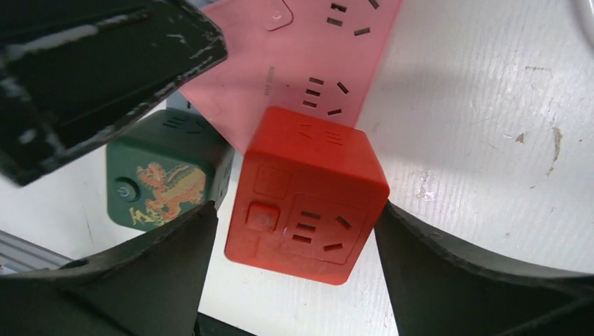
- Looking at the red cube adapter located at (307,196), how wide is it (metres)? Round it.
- Around 0.05 metres across.
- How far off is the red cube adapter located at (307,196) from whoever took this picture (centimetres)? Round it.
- 11 centimetres, roughly.
